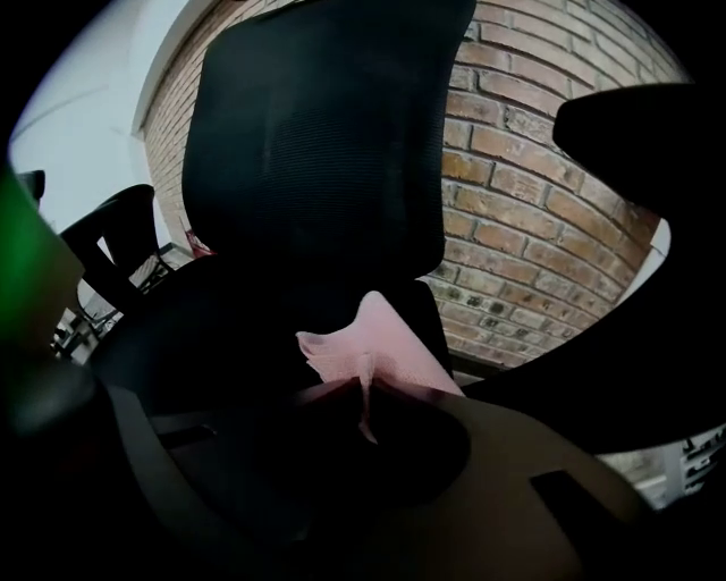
the depth at pixel x=454, y=344?
Answer: 57.1 centimetres
Camera-wise, pixel x=269, y=216 or pixel x=386, y=176, which is closer?
Answer: pixel x=386, y=176
Where in the image do you see any backrest, and how far from the camera (in cm)? Don't guess: give 'skip' if it isn't shown.
Answer: x=330, y=149, 18.2 centimetres
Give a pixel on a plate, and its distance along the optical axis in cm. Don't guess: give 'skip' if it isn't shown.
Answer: skip
